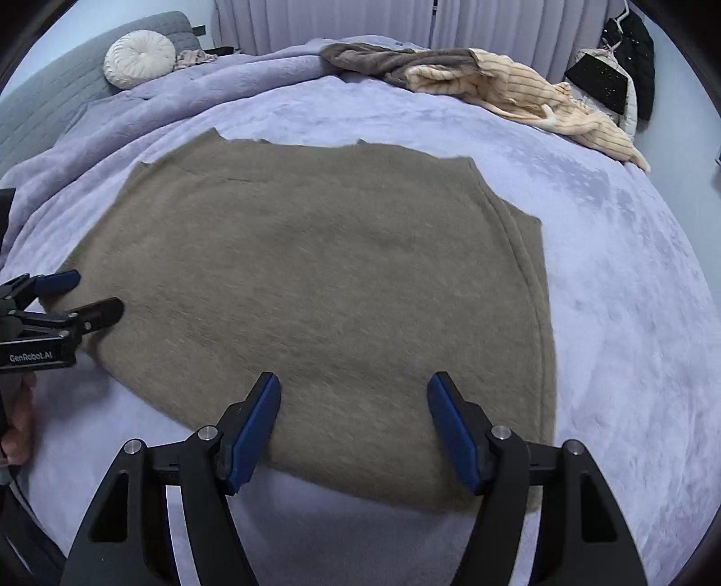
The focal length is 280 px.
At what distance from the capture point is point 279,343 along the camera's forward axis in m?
0.134

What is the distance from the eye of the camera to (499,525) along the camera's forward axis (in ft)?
0.136

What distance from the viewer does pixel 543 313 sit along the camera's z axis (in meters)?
0.139

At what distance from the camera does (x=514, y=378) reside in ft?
0.398

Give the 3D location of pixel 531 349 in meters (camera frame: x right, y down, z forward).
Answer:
(0.098, 0.022, 0.128)

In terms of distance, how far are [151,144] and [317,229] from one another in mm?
440

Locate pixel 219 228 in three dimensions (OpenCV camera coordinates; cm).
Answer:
(-10.0, -6.0, 18.4)

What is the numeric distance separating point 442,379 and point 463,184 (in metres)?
0.190

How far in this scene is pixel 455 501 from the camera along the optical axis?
3.89 inches

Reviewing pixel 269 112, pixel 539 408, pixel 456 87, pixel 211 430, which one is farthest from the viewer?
pixel 456 87

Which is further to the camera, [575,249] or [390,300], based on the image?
[575,249]

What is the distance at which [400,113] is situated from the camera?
0.310m

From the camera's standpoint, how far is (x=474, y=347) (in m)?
0.132

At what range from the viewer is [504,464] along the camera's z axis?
60mm

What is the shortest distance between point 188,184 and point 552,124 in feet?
1.939

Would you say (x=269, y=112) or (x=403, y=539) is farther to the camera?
(x=269, y=112)

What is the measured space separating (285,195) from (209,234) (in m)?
0.074
